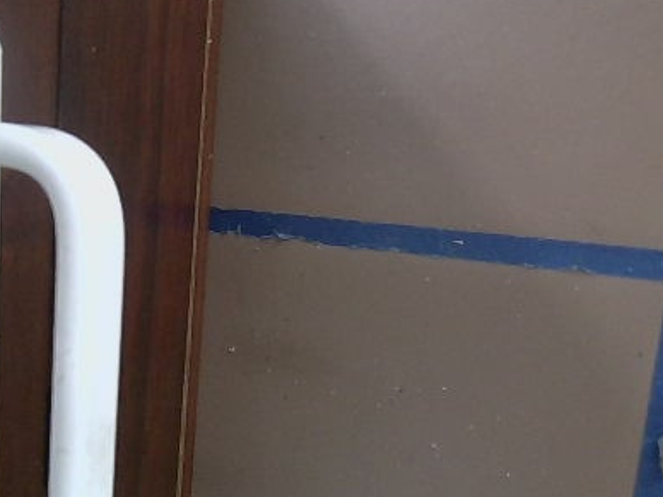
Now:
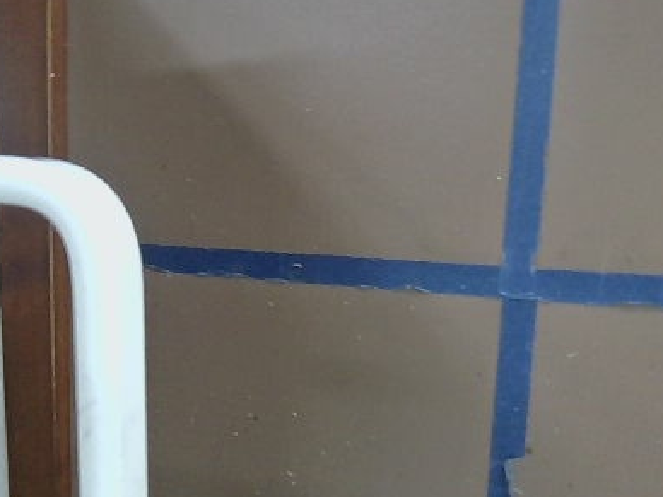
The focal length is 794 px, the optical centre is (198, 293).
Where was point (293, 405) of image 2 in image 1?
[442, 379]
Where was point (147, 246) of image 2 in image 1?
[295, 216]
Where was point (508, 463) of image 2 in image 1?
[661, 440]
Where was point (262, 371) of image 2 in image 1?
[412, 345]
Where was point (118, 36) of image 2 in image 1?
[281, 6]
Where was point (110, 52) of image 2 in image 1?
[270, 21]
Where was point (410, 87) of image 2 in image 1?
[591, 73]
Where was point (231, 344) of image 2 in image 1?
[381, 317]
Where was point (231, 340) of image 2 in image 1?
[381, 314]
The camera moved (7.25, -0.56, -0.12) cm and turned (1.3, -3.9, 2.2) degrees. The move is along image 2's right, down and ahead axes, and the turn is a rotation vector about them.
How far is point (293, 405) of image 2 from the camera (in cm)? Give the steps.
Match in image 1: (442, 379)
Lens distortion: small
Without the rotation = (442, 379) rotated by (-1.3, 3.9, -2.2) degrees = (507, 389)
Parallax in x = 507 − 293 = 214 px
Pixels from centre = 507 − 198 = 309 px
Depth = (focal length × move right − pixels from centre × move ahead) / parallax = (794 × 7.25 − 309 × (-0.12)) / 214 = (5756.5 − (-37.08)) / 214 = 5793.58 / 214 = 27.1 cm
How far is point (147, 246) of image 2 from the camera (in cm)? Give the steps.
Match in image 1: (295, 216)
Lens distortion: small
Without the rotation = (295, 216) rotated by (-1.3, 3.9, -2.2) degrees = (347, 229)
Parallax in x = 347 − 147 = 200 px
Pixels from centre = 347 − 198 = 149 px
Depth = (focal length × move right − pixels from centre × move ahead) / parallax = (794 × 7.25 − 149 × (-0.12)) / 200 = (5756.5 − (-17.88)) / 200 = 5774.38 / 200 = 28.9 cm
